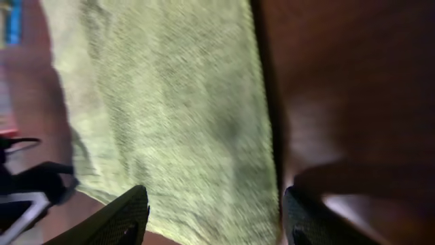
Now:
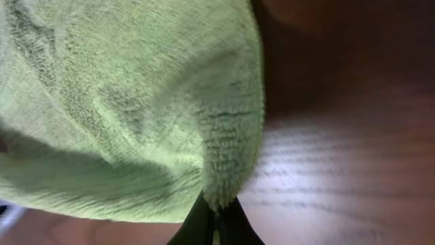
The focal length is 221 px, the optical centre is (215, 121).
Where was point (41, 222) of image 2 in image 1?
[87, 200]
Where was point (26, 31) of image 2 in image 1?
[90, 9]
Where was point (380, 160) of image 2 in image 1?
out of view
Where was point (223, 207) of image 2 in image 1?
on the gripper
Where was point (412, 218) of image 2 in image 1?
out of view
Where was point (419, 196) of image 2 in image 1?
out of view
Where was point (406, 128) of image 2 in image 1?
out of view
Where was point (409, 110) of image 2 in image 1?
out of view
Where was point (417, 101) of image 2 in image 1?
out of view
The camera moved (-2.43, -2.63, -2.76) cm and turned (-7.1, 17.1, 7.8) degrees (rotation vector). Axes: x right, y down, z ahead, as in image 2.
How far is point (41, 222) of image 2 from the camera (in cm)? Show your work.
Same point in image 1: (87, 200)
Lens distortion: small
With the camera's turn undone = (87, 200) rotated by (7.1, -17.1, -7.8) degrees = (1, 211)
Shift in x = 1 - 41 = -40 px
Pixels from centre = 1 - 215 = -214 px
Depth = (focal length × move right - pixels from centre × move ahead) / shift = (221 × (-2.43) - (-214) × (-2.76)) / (-40) = (-537.03 - 590.64) / (-40) = -1127.67 / (-40) = 28.2 cm
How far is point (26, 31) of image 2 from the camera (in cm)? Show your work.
Same point in image 1: (90, 9)
Lens distortion: small
With the camera's turn undone = (90, 9) rotated by (7.1, -17.1, -7.8) degrees = (-61, -38)
Shift in x = -61 - 26 = -87 px
Pixels from centre = -61 - 215 = -276 px
Depth = (focal length × move right - pixels from centre × move ahead) / shift = (221 × (-2.43) - (-276) × (-2.76)) / (-87) = (-537.03 - 761.76) / (-87) = -1298.79 / (-87) = 14.9 cm
